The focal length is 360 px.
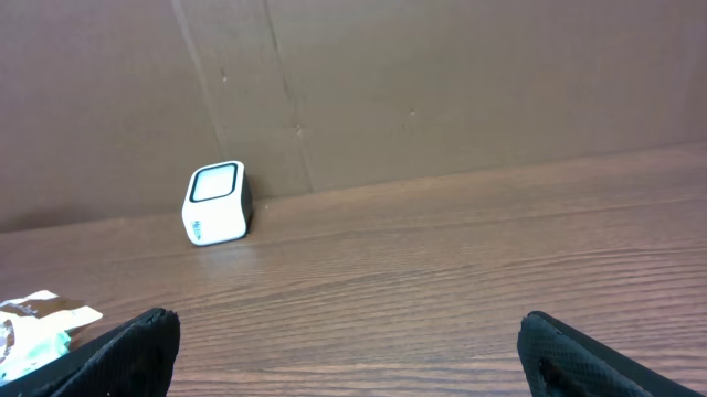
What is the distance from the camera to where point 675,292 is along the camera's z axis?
0.306 m

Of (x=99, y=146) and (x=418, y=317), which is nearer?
(x=418, y=317)

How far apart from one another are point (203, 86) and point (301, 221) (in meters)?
0.281

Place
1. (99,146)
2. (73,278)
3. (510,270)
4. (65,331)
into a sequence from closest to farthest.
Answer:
(510,270) < (65,331) < (73,278) < (99,146)

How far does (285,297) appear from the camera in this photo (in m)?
0.397

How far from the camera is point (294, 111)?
1.966 feet

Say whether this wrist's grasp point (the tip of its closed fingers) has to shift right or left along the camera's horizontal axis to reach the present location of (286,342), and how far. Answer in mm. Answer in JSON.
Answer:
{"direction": "left", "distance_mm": 60}

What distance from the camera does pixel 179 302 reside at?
42.4cm

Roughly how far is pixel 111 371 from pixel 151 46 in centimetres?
64.1

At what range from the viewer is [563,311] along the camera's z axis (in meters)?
0.309

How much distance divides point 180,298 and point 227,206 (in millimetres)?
144

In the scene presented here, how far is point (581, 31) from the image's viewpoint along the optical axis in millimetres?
509

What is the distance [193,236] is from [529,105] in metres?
0.553

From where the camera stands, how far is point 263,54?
22.27 inches

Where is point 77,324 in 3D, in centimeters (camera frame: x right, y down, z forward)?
(-31.3, 14.7, 40.8)

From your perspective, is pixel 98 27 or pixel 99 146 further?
pixel 99 146

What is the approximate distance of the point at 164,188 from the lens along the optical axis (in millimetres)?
688

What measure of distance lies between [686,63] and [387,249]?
0.514m

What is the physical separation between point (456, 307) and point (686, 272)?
0.686 ft

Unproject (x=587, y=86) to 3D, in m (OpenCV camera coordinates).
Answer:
(0.358, -0.167, 0.538)

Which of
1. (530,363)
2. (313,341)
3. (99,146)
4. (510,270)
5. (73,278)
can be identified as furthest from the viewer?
(99,146)

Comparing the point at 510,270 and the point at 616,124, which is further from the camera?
the point at 616,124

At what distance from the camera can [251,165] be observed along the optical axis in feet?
2.129

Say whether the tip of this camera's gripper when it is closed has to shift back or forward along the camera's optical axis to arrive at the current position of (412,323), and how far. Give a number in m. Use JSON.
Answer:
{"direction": "forward", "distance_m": 0.234}

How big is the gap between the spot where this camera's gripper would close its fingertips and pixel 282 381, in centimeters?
24.4

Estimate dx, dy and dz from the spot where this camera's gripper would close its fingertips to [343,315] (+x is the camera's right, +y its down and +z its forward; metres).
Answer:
(-0.007, 0.083, 0.261)

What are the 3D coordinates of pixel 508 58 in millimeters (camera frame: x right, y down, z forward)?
(237, -207, 533)
